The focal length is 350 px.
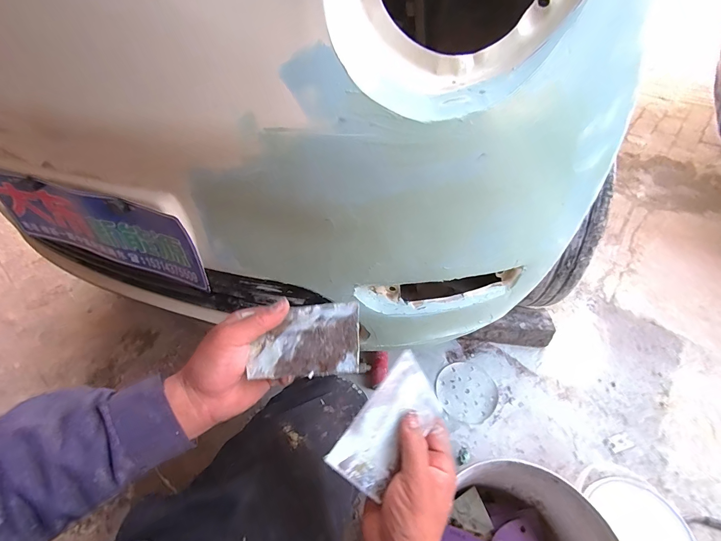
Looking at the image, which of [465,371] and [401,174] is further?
[465,371]

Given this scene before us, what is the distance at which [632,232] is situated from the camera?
1.284 metres

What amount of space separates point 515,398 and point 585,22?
731 millimetres

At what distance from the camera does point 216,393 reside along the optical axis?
0.345 meters

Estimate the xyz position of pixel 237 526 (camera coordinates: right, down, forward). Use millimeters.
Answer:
(-143, 299, 406)

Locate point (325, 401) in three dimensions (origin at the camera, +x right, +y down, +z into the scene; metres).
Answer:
(-0.056, 0.210, 0.558)

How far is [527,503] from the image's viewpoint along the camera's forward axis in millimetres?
611

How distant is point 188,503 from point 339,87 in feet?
1.652

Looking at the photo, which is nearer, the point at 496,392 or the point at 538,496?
the point at 538,496

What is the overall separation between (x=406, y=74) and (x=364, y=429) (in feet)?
1.182

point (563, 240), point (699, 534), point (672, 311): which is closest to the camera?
point (563, 240)

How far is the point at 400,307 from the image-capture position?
53.8cm

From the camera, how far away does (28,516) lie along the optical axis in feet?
0.991

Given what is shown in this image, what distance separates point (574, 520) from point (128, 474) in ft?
1.958

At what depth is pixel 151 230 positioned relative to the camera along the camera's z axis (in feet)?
1.613

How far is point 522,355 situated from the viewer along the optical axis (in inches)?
34.81

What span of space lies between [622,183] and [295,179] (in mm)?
1802

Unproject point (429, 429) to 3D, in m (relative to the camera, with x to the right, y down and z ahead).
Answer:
(0.073, 0.169, 0.369)

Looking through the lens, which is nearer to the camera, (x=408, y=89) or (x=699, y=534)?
(x=408, y=89)

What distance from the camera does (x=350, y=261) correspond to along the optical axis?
1.519 feet

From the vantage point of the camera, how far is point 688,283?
42.15 inches

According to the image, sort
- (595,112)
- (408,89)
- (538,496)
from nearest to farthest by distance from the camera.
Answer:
1. (408,89)
2. (595,112)
3. (538,496)

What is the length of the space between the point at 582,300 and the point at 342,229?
0.865 metres
